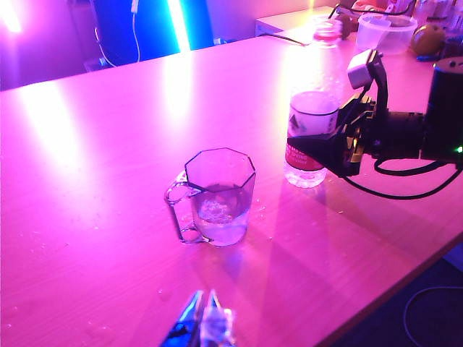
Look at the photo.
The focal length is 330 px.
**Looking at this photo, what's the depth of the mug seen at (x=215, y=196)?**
about 35.5 centimeters

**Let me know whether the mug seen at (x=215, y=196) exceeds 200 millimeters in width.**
no

